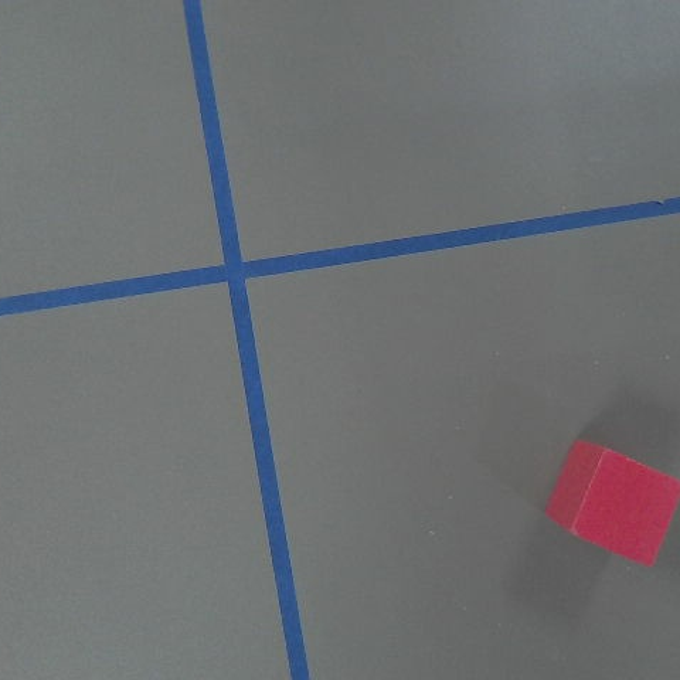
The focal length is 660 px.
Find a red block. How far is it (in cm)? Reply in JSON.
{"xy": [612, 502], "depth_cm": 35.4}
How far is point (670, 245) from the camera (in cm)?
41.8
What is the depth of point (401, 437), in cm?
39.4
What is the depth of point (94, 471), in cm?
37.4
